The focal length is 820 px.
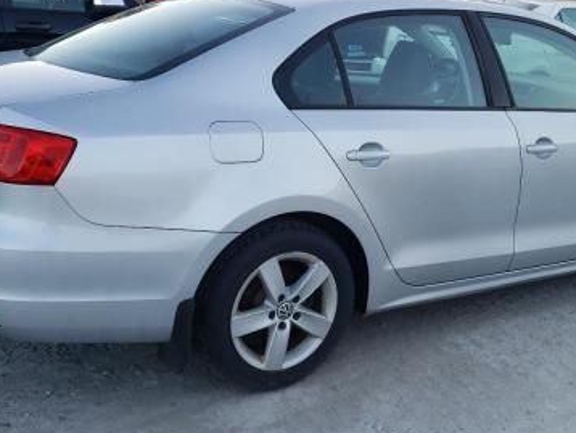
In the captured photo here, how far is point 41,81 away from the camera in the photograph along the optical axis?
3118mm

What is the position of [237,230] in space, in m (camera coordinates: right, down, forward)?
(-0.18, 0.05, 2.96)

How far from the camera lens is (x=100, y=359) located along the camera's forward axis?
3.56 meters

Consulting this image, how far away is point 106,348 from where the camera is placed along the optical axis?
3.66 m

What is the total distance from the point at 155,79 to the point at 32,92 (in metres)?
0.43

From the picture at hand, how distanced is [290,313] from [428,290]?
745mm

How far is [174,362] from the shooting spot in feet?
10.1

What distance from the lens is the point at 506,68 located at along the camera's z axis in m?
3.83

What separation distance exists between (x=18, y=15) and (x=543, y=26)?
4.27 m

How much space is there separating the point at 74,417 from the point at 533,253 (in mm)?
2212

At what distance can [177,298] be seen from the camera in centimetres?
293

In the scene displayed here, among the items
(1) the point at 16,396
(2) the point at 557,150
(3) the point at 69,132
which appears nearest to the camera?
(3) the point at 69,132

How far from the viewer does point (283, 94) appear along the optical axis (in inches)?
124

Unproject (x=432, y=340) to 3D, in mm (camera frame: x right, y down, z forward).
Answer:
(684, 587, 3877)

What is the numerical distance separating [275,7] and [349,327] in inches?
61.7

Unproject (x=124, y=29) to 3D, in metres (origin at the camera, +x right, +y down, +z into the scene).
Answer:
(-0.73, -0.83, 3.67)

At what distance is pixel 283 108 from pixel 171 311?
87cm

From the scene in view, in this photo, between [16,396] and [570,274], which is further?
[570,274]

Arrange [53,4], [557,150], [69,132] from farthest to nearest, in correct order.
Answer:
[53,4] → [557,150] → [69,132]

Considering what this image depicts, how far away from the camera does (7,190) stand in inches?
108

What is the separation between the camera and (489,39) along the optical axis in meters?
3.81

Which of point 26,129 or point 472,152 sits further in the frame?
point 472,152

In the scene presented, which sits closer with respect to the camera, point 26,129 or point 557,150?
point 26,129
